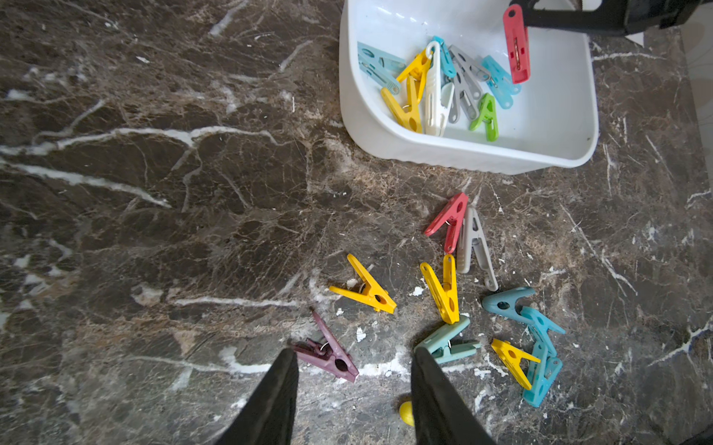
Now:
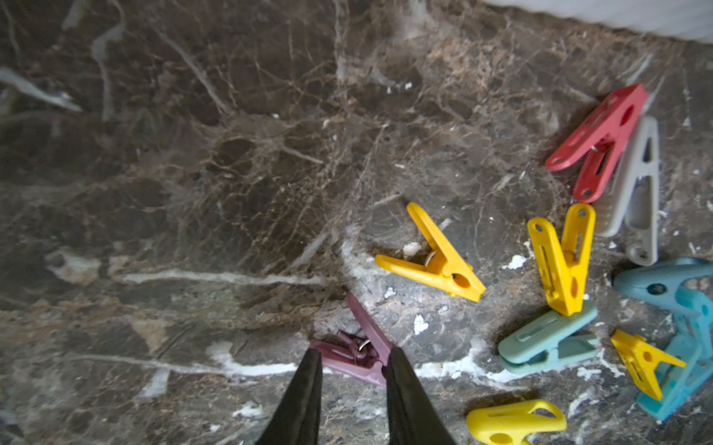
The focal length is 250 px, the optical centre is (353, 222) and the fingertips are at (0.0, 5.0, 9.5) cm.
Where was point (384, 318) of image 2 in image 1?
[336, 328]
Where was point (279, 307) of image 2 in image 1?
[269, 322]
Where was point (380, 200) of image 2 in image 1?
[331, 253]
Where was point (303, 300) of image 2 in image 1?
[284, 317]
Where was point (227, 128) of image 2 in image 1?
[247, 215]
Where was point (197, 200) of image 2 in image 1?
[226, 254]
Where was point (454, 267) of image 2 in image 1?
[375, 291]
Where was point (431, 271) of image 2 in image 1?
[362, 294]
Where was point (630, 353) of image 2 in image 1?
[501, 352]
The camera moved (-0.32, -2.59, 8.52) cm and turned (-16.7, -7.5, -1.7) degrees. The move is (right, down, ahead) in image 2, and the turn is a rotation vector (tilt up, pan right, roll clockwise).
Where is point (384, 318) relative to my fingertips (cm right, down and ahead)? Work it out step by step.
Match in image 1: (336, 328)
Lens distortion: small
Corrected for the turn = (336, 328) rotated by (16.7, 7.5, 1.7) degrees = (367, 249)
Parallax in y = 249 - 318 = -69 px
Pixels from centre = 249 - 222 = 27 px
Depth = (focal length * move down - pixels from centre * move ahead) / parallax = (250 * (-2.59) - 27 * 8.52) / (-69) = (-647.5 - 230.04) / (-69) = -877.54 / (-69) = 12.7 cm
Right of the camera ≈ 1.6 cm
Down from the camera ≈ 4.6 cm
Offset = (right, down, depth) - fingertips = (1.6, 4.6, 12.7) - (0.0, 5.0, 9.5) = (1.6, -0.4, 3.2) cm
Between the fingers? no
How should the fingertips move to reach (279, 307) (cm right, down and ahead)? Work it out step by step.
Match in image 1: (269, 322)
Lens distortion: small
Corrected for the turn = (269, 322) rotated by (16.7, 7.5, 1.7) degrees = (307, 241)
Parallax in y = 241 - 307 = -66 px
Pixels from centre = 241 - 222 = 19 px
Depth = (focal length * move down - pixels from centre * move ahead) / parallax = (250 * (-2.59) - 19 * 8.52) / (-66) = (-647.5 - 161.88) / (-66) = -809.38 / (-66) = 12.3 cm
Right of the camera ≈ -3.6 cm
Down from the camera ≈ 3.9 cm
Offset = (right, down, depth) - fingertips = (-3.6, 3.9, 12.3) - (0.0, 5.0, 9.5) = (-3.6, -1.1, 2.8) cm
Between the fingers? no
